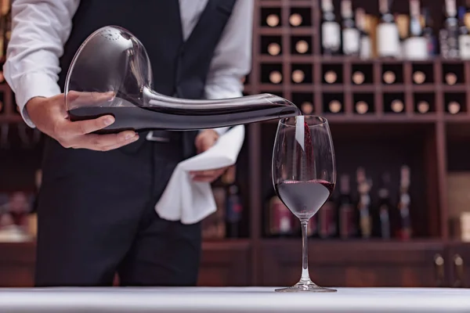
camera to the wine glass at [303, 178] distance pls about 1.27 meters
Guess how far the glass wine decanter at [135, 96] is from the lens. about 1.26 meters
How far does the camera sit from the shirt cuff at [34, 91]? about 1.51 meters
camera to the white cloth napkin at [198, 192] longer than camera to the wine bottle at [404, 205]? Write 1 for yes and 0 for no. 0
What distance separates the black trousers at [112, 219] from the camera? about 1.61 meters
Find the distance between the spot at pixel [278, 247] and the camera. about 2.91 meters
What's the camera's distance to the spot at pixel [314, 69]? about 3.07 meters
